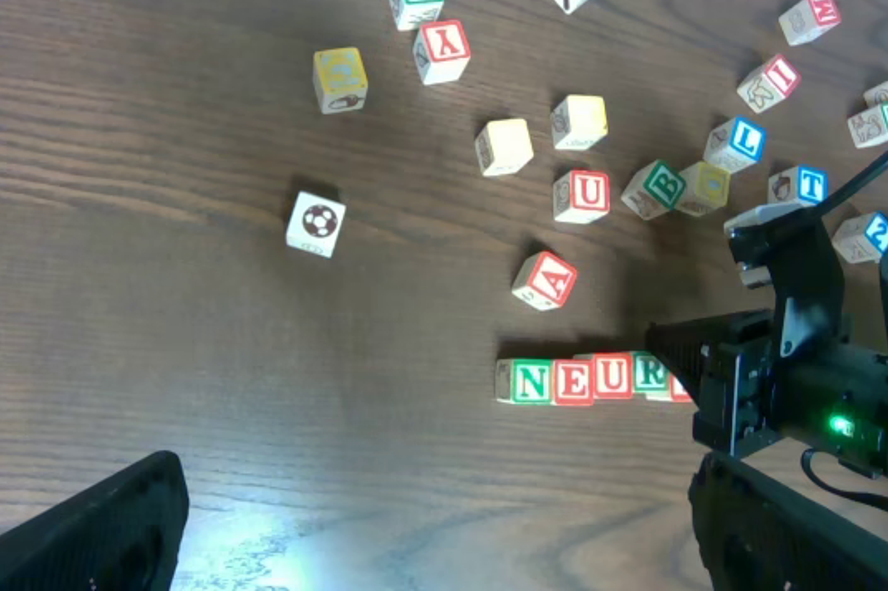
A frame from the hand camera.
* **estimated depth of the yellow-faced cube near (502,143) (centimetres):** 38
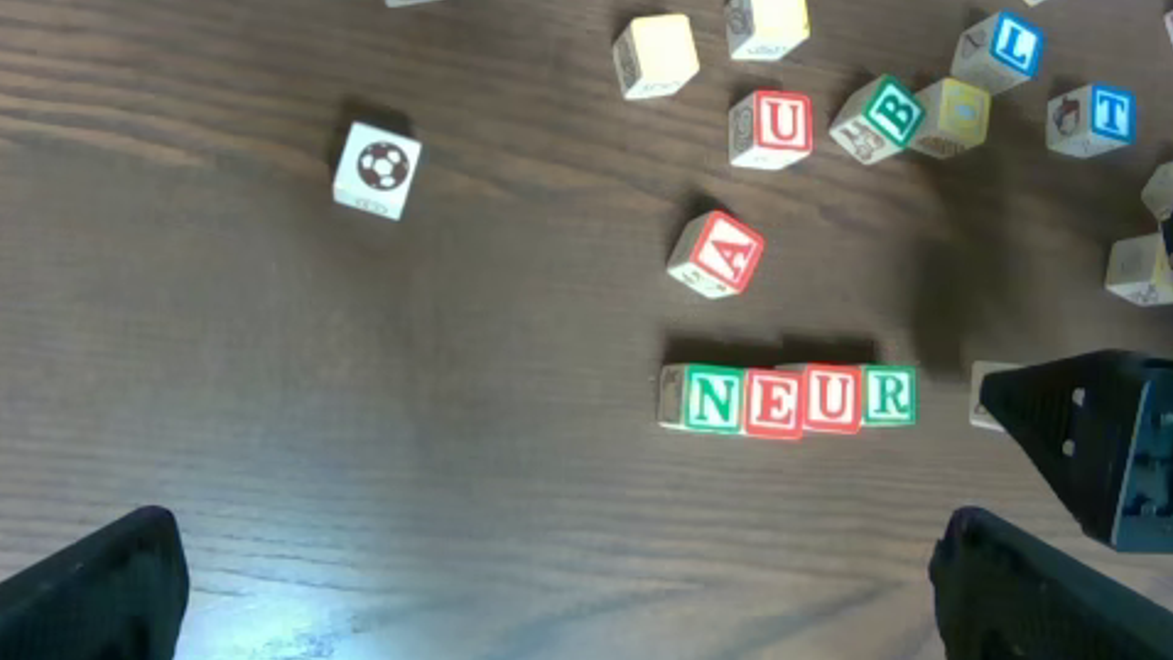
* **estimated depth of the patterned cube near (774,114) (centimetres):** 39
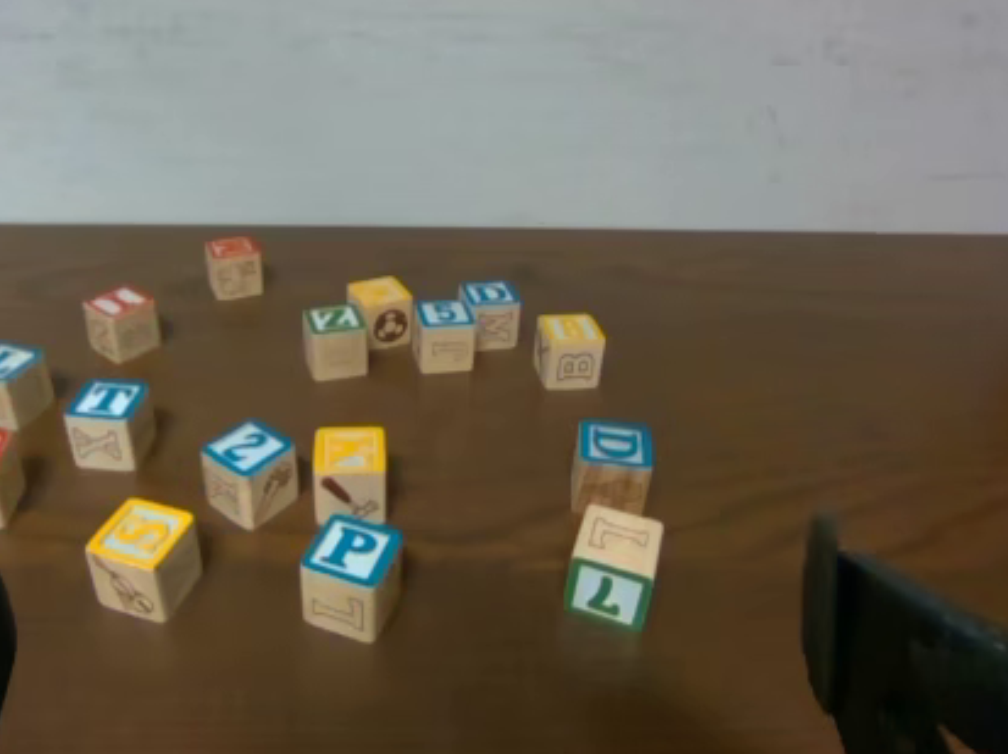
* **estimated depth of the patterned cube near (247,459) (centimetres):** 33
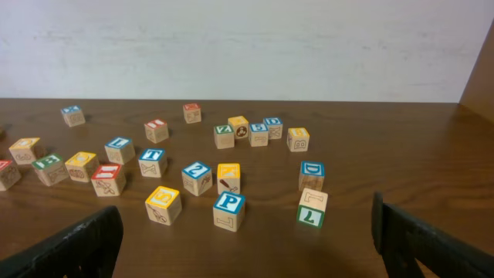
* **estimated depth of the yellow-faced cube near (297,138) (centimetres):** 43
